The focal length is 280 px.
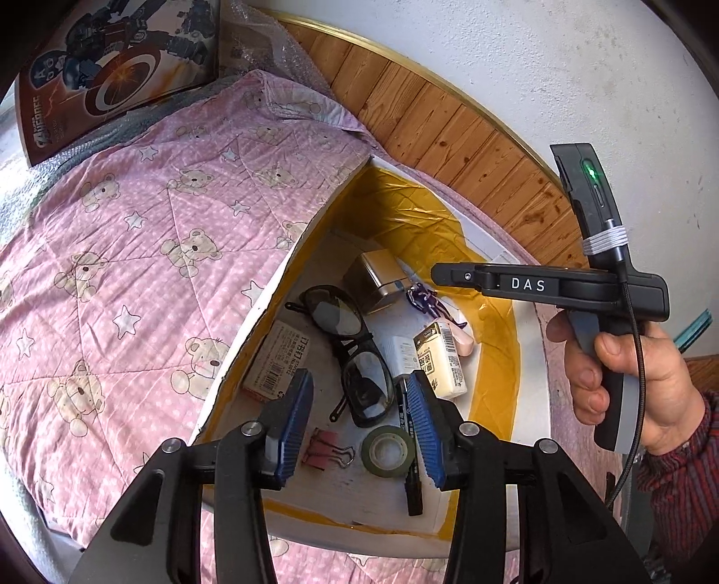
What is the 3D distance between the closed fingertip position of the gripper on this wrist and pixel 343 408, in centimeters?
11.7

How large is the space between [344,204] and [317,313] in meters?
0.13

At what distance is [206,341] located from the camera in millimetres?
209

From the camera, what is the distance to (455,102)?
1.491ft

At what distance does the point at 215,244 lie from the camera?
26.1 cm

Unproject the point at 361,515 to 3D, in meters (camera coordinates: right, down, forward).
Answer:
(0.002, 0.181, 0.186)

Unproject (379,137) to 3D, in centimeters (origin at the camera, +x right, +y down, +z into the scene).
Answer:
(4.6, -39.6, 56.8)

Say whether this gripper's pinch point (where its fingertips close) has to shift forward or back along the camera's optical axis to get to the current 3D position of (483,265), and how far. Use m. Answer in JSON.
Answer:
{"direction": "forward", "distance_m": 0.046}

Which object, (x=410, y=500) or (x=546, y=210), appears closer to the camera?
(x=410, y=500)

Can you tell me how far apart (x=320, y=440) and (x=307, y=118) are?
0.59 meters

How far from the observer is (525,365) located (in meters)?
0.23

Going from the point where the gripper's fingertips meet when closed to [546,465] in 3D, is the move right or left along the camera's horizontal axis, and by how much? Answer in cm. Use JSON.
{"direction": "right", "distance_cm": 5.4}

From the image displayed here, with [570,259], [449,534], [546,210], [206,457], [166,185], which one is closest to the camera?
[206,457]

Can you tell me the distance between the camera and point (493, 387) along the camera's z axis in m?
0.26

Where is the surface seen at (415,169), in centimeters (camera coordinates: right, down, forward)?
(13.6, -32.7, 60.3)

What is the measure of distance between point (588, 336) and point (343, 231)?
29.0 centimetres

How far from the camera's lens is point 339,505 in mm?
185

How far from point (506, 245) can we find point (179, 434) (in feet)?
2.47

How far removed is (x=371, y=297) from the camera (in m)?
0.28

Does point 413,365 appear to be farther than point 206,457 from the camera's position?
Yes

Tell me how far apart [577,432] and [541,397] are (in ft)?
1.32

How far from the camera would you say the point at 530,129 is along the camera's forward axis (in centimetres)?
43.9

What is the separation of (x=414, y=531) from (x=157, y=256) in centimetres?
36.5

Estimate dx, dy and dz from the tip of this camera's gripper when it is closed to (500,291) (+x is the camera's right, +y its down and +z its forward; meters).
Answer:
(0.085, -0.043, 0.020)

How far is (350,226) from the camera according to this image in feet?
1.09

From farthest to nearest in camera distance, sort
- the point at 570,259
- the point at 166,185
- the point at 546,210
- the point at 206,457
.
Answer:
1. the point at 570,259
2. the point at 546,210
3. the point at 166,185
4. the point at 206,457

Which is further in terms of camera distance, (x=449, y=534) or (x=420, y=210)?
(x=420, y=210)
